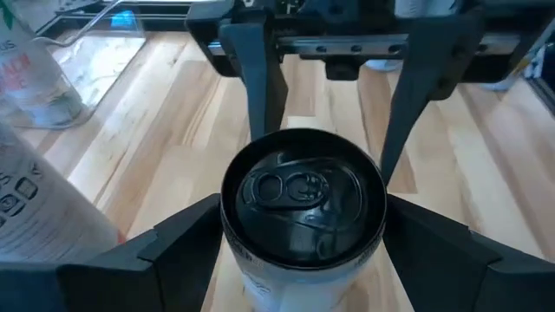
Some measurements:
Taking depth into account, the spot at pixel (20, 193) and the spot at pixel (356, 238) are 144 mm apart.
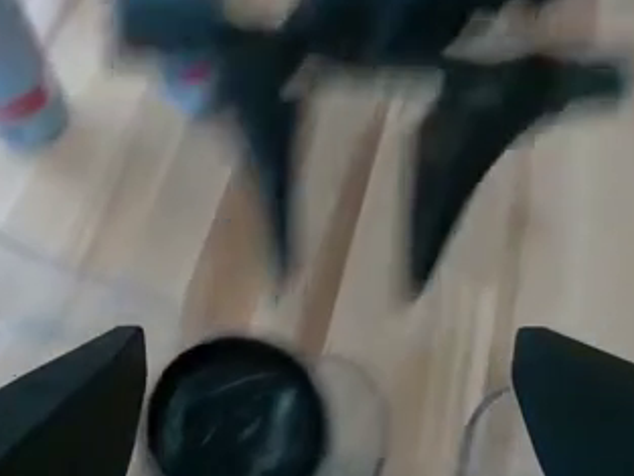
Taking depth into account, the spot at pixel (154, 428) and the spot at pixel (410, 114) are 323 mm apart.
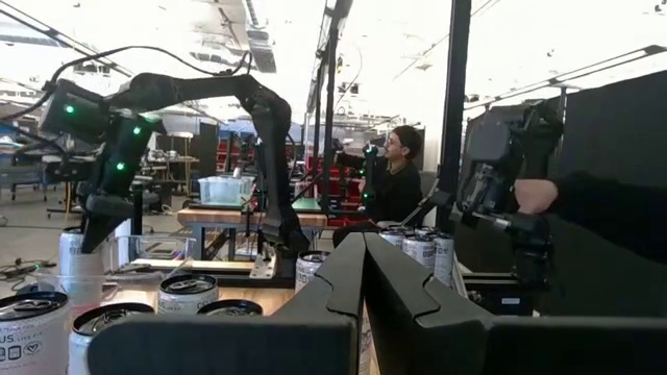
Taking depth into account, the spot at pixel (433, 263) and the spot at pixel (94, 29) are 5059 mm apart.
